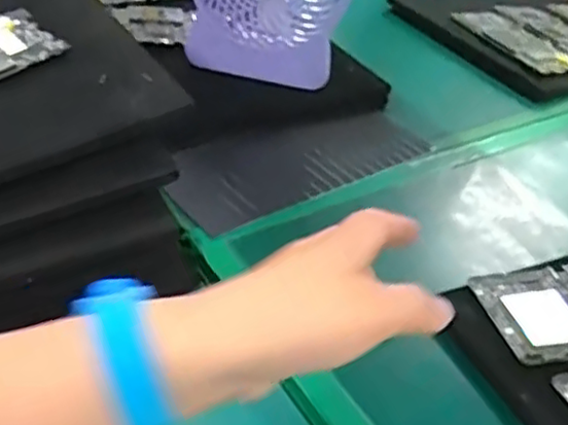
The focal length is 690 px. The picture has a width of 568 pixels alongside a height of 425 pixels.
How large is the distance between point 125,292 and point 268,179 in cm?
30.9

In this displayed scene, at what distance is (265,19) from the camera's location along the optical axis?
0.586m

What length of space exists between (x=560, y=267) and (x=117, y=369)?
33.3cm

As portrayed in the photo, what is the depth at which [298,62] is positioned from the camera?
1.969 ft

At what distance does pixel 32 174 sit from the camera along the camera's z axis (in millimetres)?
378

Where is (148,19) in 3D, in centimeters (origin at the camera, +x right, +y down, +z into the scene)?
(-13.4, -19.1, 66.3)

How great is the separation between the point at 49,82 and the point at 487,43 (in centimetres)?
49.5

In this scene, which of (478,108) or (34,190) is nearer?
(34,190)

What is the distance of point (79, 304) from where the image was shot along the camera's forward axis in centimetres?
28.5

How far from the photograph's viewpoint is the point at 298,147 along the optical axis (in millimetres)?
613

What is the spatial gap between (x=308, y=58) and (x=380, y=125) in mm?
98

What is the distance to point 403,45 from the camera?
0.838 meters

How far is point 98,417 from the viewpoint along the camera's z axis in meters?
0.286

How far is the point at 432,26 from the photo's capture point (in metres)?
0.779

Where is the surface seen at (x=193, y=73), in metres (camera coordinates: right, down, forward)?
(-0.081, -0.125, 0.609)

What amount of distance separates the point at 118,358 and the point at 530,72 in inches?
21.69

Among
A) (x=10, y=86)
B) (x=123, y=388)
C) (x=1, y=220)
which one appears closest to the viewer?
(x=123, y=388)

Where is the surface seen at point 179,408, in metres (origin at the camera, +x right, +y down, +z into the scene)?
(-0.044, 0.081, 0.291)

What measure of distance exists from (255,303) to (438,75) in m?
0.630

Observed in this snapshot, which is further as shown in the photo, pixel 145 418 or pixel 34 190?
pixel 34 190

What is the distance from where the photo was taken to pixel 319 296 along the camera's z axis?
28.8 centimetres

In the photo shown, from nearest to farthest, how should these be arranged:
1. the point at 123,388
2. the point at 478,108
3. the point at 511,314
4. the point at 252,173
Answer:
the point at 123,388, the point at 511,314, the point at 252,173, the point at 478,108

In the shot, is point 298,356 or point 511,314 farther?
point 511,314
